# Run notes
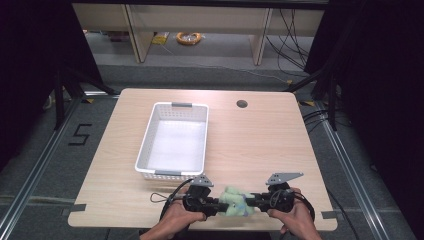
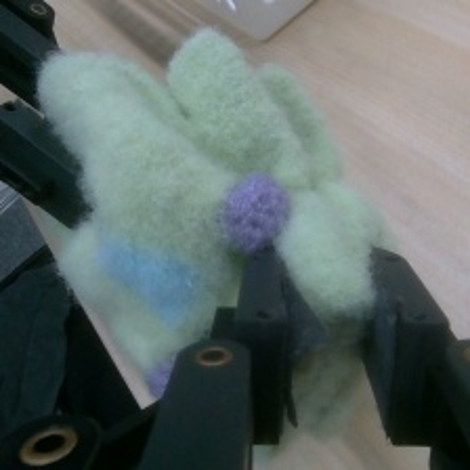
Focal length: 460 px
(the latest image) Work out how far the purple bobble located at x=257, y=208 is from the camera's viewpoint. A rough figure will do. 86 millimeters or so.
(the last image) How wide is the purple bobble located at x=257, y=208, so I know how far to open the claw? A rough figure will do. Just about 14 millimeters.
